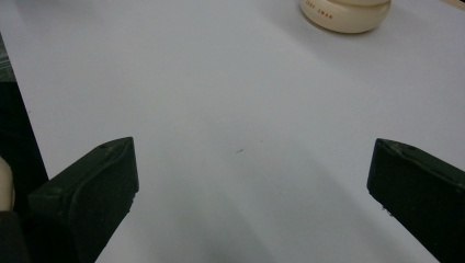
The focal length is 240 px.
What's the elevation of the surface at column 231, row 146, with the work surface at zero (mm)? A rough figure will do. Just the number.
0
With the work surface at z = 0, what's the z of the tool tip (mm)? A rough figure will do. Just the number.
61
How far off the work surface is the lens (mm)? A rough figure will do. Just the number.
158
